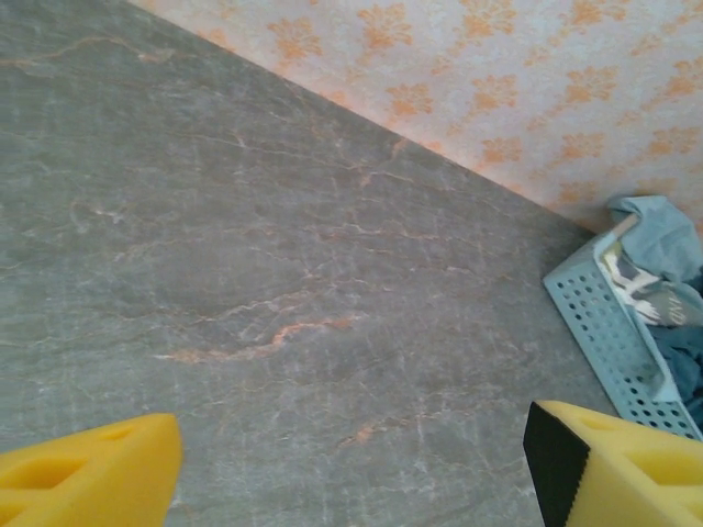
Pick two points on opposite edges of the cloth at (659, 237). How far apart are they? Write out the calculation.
Real span ≈ 12.3 cm
Edge pixels: (644, 196), (675, 281)
Apparent span = √((675 - 644)² + (281 - 196)²) = 90 px
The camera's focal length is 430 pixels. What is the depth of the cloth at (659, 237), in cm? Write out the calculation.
Depth = focal length × real span / apparent span = 430 × 12.3 / 90 = 58.8 cm
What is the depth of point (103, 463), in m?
0.07
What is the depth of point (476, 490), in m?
0.41
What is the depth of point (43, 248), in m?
0.31
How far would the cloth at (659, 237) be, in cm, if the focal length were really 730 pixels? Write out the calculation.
Depth = focal length × real span / apparent span = 730 × 12.3 / 90 = 99.8 cm
